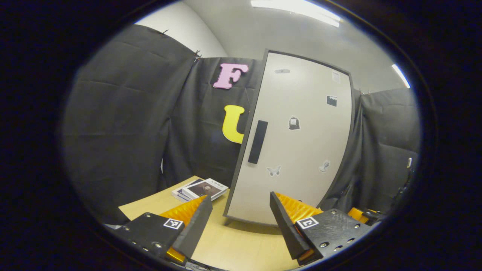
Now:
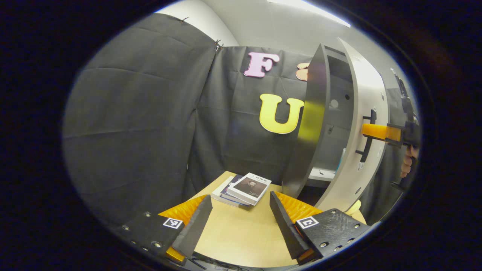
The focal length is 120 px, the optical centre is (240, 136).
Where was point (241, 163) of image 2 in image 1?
[207, 169]
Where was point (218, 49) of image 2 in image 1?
[195, 61]
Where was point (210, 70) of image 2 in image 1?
[185, 82]
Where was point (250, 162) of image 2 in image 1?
[215, 169]
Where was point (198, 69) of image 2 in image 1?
[174, 82]
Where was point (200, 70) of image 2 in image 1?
[176, 82]
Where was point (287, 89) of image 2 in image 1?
[251, 100]
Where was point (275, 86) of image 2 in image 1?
[240, 97]
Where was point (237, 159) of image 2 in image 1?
[203, 165]
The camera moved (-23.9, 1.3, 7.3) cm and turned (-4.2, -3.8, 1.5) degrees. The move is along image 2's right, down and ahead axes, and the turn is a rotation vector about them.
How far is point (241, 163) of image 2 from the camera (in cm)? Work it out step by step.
In image 1: (207, 169)
Lens distortion: too large to triangulate
Estimated depth ≈ 100.4 cm
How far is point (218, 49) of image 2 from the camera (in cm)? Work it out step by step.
In image 1: (195, 61)
Lens distortion: too large to triangulate
Estimated depth ≈ 96.2 cm
